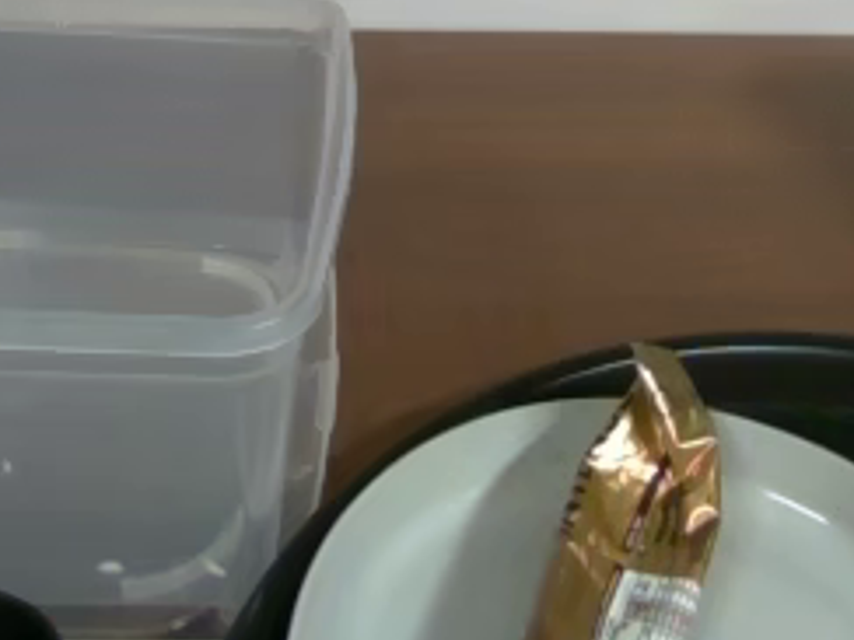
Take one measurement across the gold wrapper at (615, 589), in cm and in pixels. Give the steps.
Real size ≈ 3.9 cm
Edge pixels: (546, 567), (696, 615)
Apparent size = √((696 − 546)² + (615 − 567)²) = 157 px
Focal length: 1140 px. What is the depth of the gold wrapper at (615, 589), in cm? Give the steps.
Distance = focal length × real size ÷ apparent size = 1140 × 3.9 ÷ 157 = 28.3 cm
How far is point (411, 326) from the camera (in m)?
0.409
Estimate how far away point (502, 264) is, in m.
0.448
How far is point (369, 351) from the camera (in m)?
0.395
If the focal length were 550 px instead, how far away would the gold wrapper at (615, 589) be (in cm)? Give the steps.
Distance = focal length × real size ÷ apparent size = 550 × 3.9 ÷ 157 = 13.7 cm
